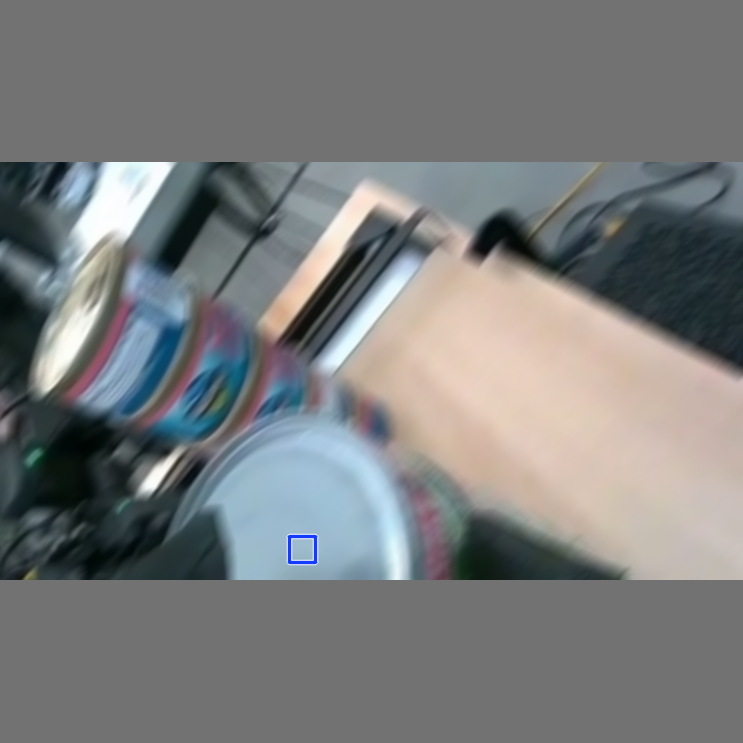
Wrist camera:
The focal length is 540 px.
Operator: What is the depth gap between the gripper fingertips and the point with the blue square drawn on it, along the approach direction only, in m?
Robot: 0.01m.
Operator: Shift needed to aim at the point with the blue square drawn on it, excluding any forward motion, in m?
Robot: 0.01m left and 0.01m down.
